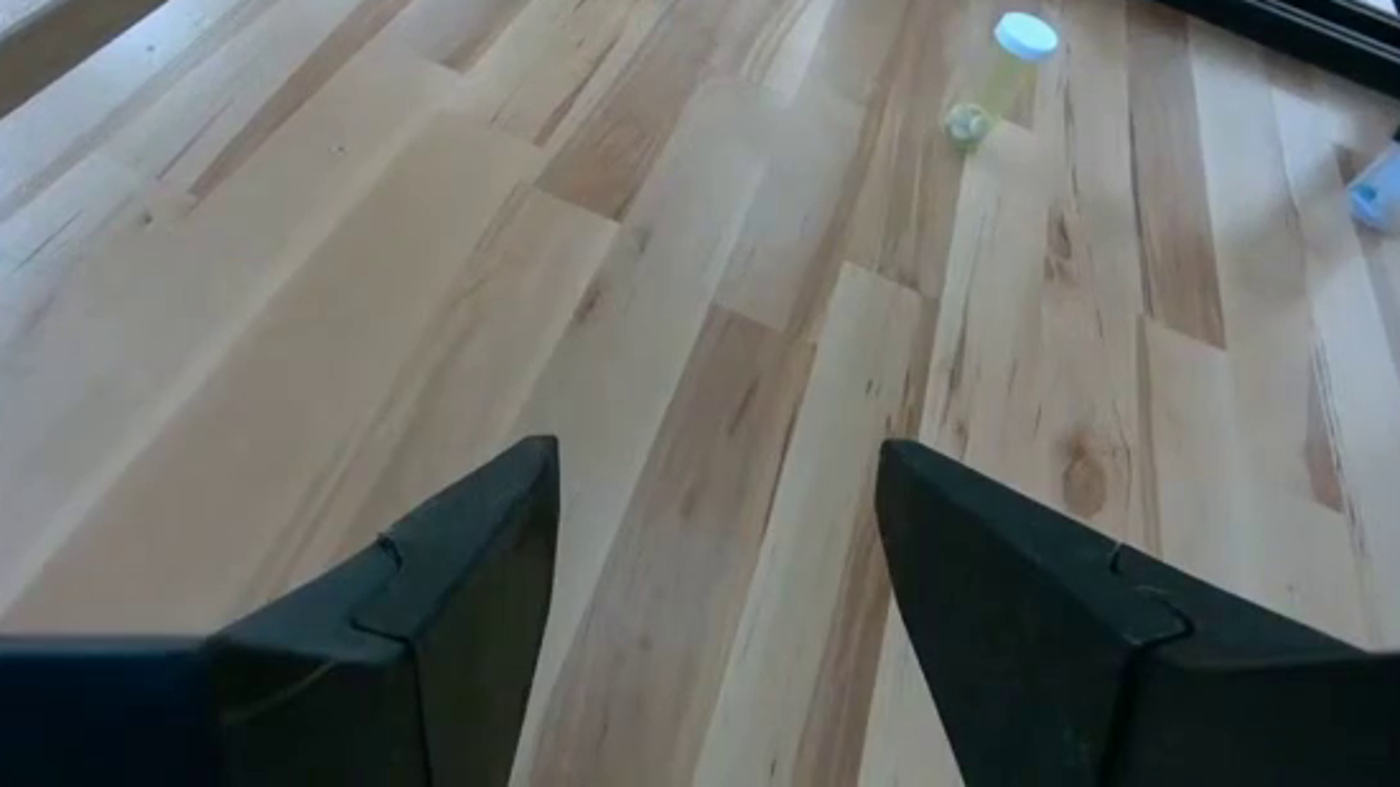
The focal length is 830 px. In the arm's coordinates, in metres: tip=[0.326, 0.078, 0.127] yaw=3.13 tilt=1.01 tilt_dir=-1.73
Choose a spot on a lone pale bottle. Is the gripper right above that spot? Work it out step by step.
Lone pale bottle: at (999, 75)
Spot straight below the gripper: (584, 719)
Gap right in the picture ≈ 0.166 m
Gap up in the picture ≈ 0.265 m
Picture right, in the arm's axes = (cos(yaw), sin(yaw)) = (cos(3.13), sin(3.13)) = (-1.000, 0.012)
Picture up, in the arm's axes = (-sin(yaw), cos(yaw)) = (-0.012, -1.000)
Move = gap right · picture right + gap up · picture up = 0.166 · (-1.000, 0.012) + 0.265 · (-0.012, -1.000) = (-0.169, -0.263) m
Target = tip + move = (0.326, 0.078) + (-0.169, -0.263) = (0.157, -0.185) m
Distance to move = √((-0.169)² + (-0.263)²) = 0.313 m
Lined up (within 0.02 m)? 0.313 ≥ 0.02, so no
